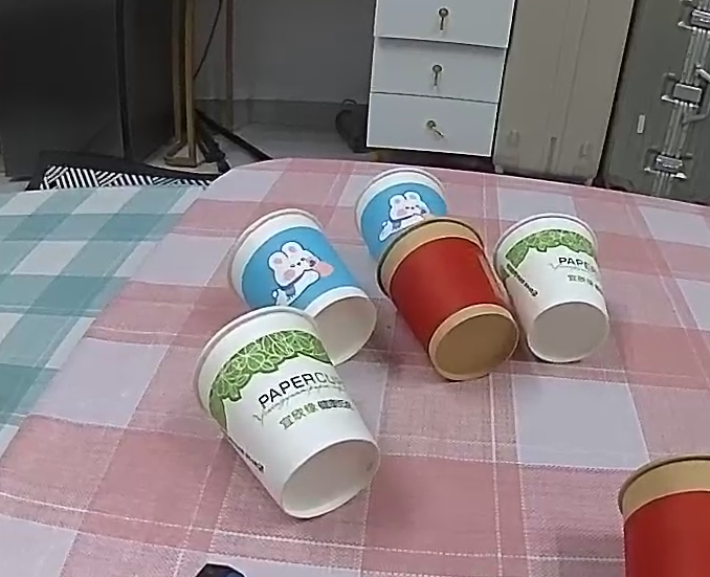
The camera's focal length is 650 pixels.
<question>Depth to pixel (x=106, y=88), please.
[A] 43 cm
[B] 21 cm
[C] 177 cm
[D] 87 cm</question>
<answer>[C]</answer>
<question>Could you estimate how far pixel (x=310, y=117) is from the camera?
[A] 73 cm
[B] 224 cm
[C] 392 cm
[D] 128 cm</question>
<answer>[B]</answer>
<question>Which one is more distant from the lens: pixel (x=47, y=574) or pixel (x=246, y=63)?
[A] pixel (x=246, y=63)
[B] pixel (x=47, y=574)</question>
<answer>[A]</answer>
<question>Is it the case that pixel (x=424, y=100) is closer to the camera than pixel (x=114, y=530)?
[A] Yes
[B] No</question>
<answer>[B]</answer>
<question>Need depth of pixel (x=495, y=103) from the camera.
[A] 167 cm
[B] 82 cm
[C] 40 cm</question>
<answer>[A]</answer>
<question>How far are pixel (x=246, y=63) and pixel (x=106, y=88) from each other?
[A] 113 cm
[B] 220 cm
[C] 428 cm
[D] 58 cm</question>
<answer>[D]</answer>
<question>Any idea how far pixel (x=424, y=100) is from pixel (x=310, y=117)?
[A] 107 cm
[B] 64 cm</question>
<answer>[B]</answer>
